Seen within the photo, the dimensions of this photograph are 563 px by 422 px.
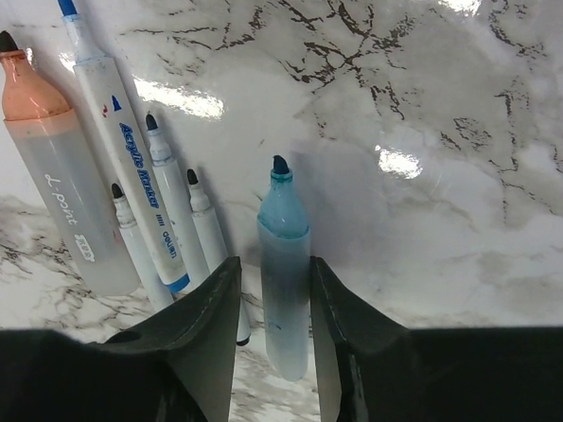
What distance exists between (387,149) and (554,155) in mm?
54

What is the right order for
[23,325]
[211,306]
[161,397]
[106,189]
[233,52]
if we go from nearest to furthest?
[161,397]
[211,306]
[233,52]
[106,189]
[23,325]

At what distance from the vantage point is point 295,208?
121 mm

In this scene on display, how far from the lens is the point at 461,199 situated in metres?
0.131

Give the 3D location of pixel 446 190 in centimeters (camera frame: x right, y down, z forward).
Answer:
(5.8, -0.7, 13.0)

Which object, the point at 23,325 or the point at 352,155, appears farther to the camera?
the point at 23,325

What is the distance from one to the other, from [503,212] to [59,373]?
0.140 m

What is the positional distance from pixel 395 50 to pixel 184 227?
0.096 metres

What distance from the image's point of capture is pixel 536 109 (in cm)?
11.3

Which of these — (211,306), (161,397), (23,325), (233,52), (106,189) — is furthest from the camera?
(23,325)

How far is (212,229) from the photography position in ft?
0.481

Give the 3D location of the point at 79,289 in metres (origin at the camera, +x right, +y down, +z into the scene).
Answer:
(-0.098, 0.038, 0.181)

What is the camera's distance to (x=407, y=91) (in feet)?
0.379

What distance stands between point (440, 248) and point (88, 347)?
131 mm

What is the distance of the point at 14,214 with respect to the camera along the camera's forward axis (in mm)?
162

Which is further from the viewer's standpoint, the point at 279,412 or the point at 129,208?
the point at 279,412

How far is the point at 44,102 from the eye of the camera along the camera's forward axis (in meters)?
0.122

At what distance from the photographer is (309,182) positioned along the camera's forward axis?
0.136 meters

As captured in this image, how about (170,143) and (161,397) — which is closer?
(161,397)

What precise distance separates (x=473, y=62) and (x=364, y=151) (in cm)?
4.1

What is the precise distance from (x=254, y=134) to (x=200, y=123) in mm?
19

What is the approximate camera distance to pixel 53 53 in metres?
0.124

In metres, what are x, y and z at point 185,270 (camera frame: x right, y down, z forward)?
(-0.040, 0.025, 0.155)
